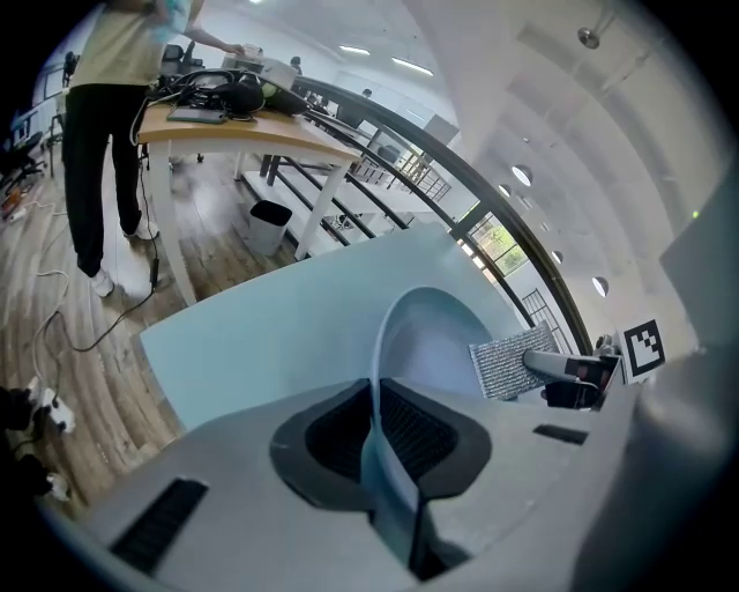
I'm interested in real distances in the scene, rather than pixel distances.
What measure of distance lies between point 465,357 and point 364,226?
3.240 feet

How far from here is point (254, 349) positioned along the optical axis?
4.10 inches

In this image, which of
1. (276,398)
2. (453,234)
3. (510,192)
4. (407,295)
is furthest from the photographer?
(510,192)

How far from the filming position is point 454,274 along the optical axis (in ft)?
1.300

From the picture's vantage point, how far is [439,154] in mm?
626

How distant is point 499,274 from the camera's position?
2.404ft

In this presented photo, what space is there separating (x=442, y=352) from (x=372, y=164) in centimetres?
382.5

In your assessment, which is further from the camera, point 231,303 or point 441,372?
point 441,372

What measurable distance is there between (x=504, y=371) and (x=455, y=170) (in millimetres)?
801

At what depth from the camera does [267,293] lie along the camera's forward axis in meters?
0.131

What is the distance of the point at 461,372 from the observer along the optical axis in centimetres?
19.2

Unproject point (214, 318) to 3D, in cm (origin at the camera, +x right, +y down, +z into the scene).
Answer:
(-11.0, 1.7, 9.6)

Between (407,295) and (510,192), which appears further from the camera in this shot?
(510,192)

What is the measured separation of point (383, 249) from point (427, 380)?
0.196m

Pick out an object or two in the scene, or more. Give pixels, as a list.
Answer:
- wooden desk [254,134]
- bin [269,220]

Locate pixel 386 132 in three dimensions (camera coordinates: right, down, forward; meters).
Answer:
(0.193, -2.283, 1.935)

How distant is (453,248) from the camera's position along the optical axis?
556mm

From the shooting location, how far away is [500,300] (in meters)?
0.593
